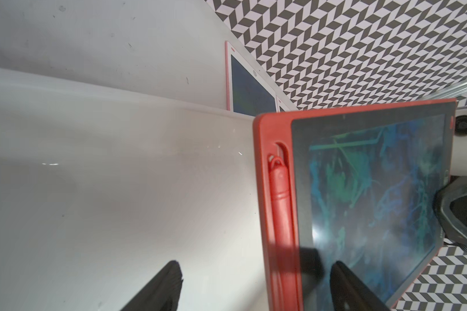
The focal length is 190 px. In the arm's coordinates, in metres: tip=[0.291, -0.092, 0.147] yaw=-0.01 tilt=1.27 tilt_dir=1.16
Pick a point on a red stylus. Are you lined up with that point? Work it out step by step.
Red stylus: at (280, 208)
Where the gripper would land if lowered vertically: (238, 267)
Error right in the image ≈ -0.015 m (measured in the arm's xy plane; from this camera angle, the point appears right of the landing spot)
Error up in the image ≈ 0.015 m
Image right, in the arm's axes = (cos(yaw), sin(yaw)) = (cos(-0.01), sin(-0.01)) = (1.000, -0.010)
Image up, in the arm's axes = (-sin(yaw), cos(yaw)) = (0.010, 1.000)
Move = error right × image right + error up × image up = -0.015 × (1.000, -0.010) + 0.015 × (0.010, 1.000) = (-0.015, 0.015) m
Target = tip + move = (0.291, -0.092) + (-0.015, 0.015) = (0.276, -0.077) m
Length of the move = √((-0.015)² + 0.015²) = 0.021 m
Lined up (within 0.02 m)? 0.021 ≥ 0.02, so no
